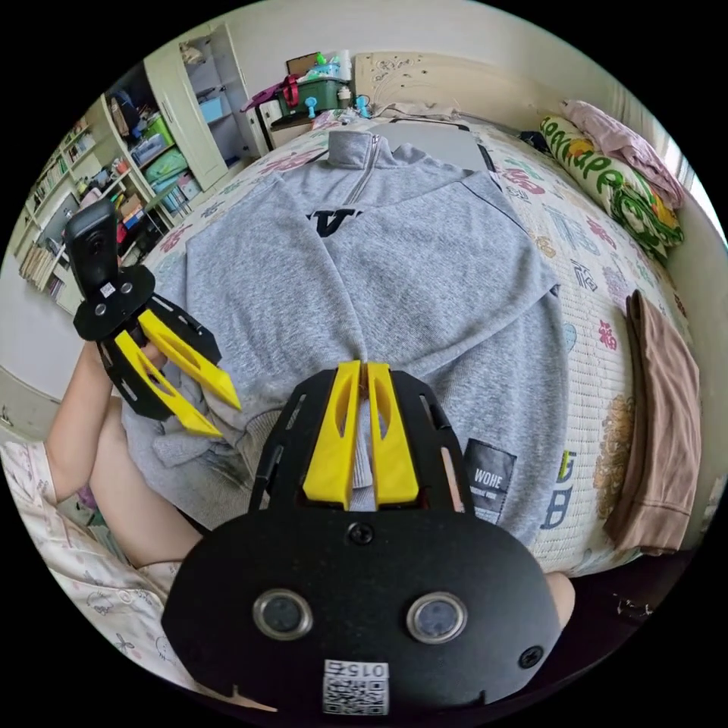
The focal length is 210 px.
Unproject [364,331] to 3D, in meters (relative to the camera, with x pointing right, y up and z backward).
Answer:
(-0.002, 0.037, -0.206)

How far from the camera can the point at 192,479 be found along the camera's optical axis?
0.537ft

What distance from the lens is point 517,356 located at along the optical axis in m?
0.19

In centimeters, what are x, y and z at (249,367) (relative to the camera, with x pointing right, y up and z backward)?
(-11.9, 0.2, -20.1)

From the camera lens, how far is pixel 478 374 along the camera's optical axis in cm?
17.3

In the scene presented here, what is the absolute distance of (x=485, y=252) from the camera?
23.0 cm

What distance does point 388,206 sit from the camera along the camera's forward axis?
0.26m

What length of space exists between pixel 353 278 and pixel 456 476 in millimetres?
216

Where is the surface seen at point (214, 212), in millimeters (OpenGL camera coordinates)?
(-414, 429, -406)

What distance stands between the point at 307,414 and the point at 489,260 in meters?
0.28

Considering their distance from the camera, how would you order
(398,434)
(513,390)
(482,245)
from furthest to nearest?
(482,245) > (513,390) > (398,434)

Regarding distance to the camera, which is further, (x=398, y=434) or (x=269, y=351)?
(x=269, y=351)

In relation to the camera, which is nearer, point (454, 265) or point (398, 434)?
point (398, 434)

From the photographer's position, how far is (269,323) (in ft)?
0.70

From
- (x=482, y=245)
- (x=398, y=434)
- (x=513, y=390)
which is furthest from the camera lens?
(x=482, y=245)

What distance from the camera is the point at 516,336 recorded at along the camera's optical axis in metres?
0.19

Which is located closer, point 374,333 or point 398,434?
point 398,434

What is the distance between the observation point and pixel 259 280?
0.789 feet

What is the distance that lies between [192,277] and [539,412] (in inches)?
20.55

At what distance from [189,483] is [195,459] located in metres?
0.03

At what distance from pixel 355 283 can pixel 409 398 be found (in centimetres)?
17.1

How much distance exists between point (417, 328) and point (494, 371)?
0.08 m

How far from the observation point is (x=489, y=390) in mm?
172
